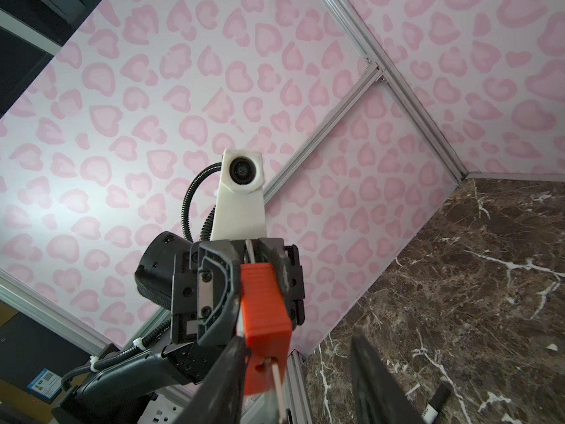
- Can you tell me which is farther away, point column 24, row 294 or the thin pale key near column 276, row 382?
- Point column 24, row 294
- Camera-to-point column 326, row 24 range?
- 621 millimeters
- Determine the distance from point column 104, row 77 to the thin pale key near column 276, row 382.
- 739 millimeters
